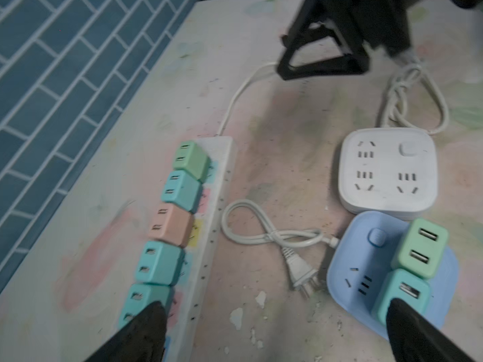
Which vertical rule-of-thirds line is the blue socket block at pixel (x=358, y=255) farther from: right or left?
left
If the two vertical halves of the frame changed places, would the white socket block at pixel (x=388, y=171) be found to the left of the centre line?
yes
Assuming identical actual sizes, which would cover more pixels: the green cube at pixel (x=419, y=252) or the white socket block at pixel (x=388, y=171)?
the green cube
